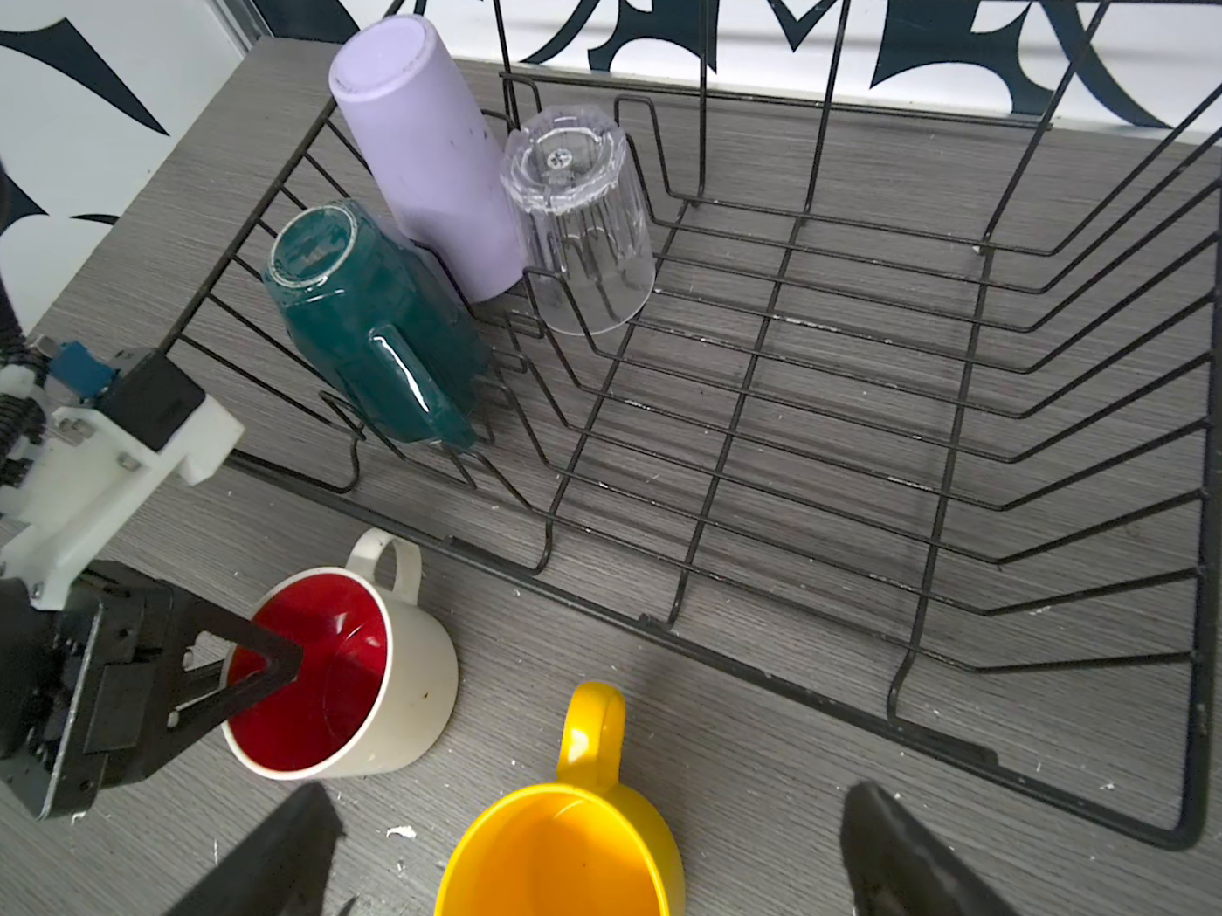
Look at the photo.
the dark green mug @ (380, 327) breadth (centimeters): 7.6
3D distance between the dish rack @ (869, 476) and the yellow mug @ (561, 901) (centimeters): 25.3
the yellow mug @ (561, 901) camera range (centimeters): 26.8
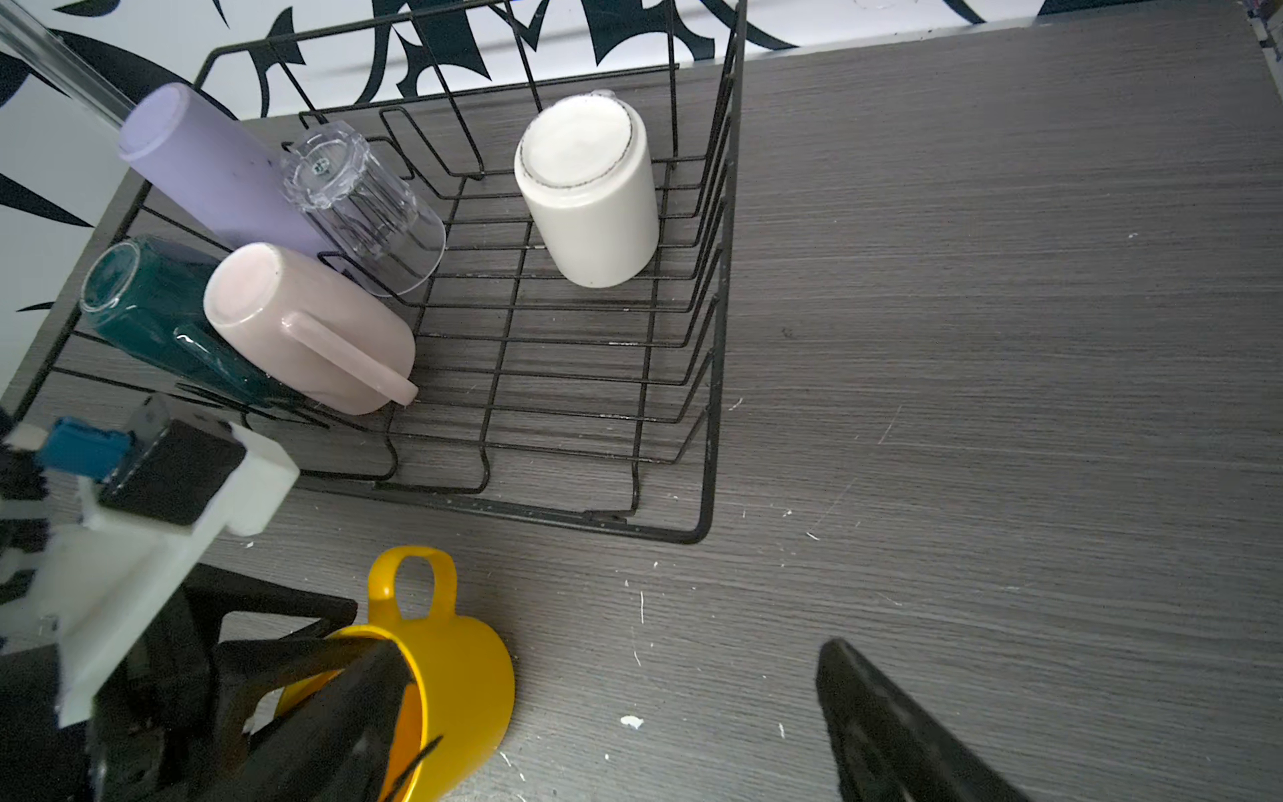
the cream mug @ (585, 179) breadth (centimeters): 7.7
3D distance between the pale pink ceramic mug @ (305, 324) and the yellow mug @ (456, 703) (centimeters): 20.8
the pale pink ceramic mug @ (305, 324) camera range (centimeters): 25.6
